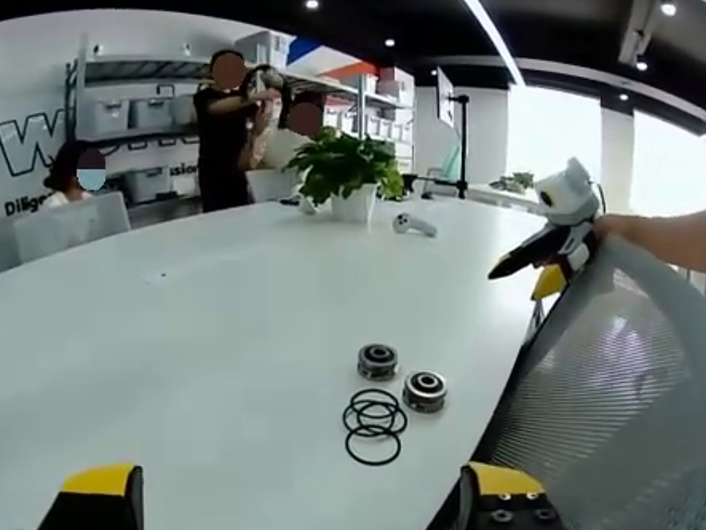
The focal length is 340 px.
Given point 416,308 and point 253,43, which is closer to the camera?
point 416,308

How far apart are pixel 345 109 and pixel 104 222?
3663 mm

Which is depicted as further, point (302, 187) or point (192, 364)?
point (302, 187)

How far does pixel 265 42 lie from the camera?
2477 mm

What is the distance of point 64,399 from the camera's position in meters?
0.237

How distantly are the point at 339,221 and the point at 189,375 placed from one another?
81.4 cm

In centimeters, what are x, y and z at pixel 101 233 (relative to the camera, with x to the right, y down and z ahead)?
(-88.9, -14.8, 96.8)

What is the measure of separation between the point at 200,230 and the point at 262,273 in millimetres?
481

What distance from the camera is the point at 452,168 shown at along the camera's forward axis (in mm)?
2415

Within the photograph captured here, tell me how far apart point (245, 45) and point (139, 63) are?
1.150 meters

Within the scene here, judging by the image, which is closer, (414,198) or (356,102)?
(414,198)

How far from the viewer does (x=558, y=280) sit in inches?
14.03

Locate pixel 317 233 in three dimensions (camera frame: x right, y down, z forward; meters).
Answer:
(-0.096, -0.085, 0.909)

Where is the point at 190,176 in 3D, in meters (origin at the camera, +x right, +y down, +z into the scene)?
(-1.283, -0.763, 2.463)

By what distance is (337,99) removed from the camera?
396.8cm

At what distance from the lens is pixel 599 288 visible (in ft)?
1.091

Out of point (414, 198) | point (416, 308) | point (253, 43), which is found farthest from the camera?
point (253, 43)

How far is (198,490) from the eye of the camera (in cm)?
18.1

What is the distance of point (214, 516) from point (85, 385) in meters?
0.230

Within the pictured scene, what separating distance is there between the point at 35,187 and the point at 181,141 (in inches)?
52.47

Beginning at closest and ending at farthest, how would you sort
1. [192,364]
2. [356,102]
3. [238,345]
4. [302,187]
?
[192,364], [238,345], [302,187], [356,102]

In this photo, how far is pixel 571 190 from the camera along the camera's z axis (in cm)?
35.5

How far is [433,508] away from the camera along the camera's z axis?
183 mm
